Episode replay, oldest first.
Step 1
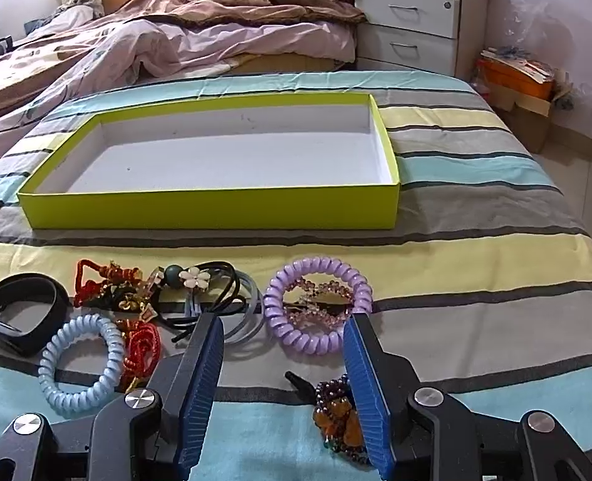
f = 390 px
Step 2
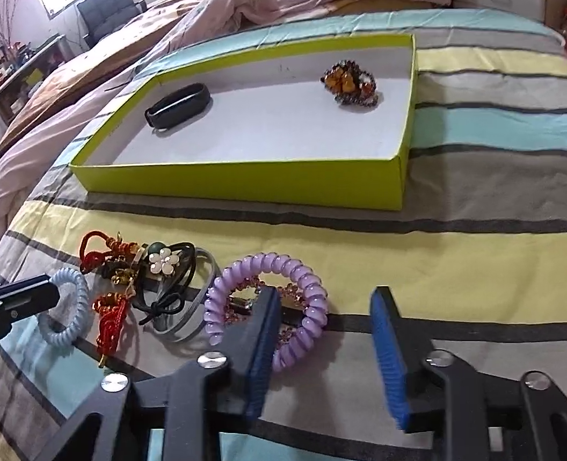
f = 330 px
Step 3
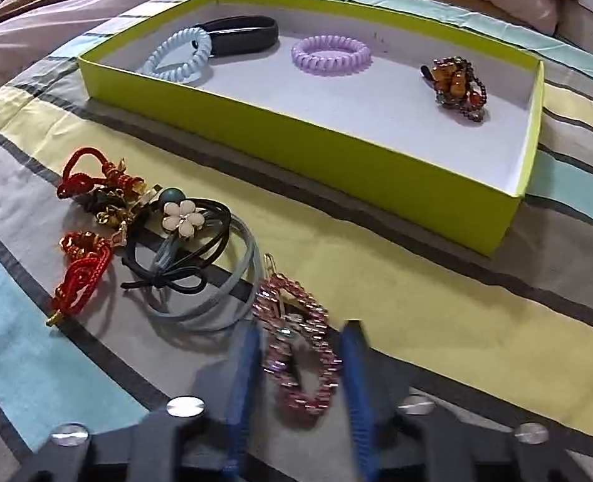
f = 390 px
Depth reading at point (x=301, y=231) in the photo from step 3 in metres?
0.158m.

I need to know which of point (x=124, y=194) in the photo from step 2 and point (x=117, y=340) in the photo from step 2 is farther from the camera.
Point (x=124, y=194) in the photo from step 2.

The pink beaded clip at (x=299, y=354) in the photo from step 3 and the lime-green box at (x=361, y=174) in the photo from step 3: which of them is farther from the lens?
The lime-green box.

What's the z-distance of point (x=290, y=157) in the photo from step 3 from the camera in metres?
0.169m.

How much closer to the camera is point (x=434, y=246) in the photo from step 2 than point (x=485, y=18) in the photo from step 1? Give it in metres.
1.076m.

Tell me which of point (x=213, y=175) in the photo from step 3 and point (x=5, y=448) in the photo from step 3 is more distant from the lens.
Point (x=213, y=175) in the photo from step 3.

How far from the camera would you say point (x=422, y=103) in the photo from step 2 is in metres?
0.200m.

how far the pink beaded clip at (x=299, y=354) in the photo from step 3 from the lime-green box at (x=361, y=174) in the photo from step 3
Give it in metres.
0.074m.

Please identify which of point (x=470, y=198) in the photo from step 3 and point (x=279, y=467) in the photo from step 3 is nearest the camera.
Point (x=279, y=467) in the photo from step 3.

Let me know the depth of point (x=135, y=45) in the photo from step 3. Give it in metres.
0.255m.

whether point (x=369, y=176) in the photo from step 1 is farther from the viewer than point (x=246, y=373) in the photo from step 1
Yep.

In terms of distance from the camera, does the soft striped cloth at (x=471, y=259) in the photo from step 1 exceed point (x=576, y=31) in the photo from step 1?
Nope.

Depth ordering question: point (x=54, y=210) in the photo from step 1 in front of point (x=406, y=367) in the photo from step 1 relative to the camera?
Nope.

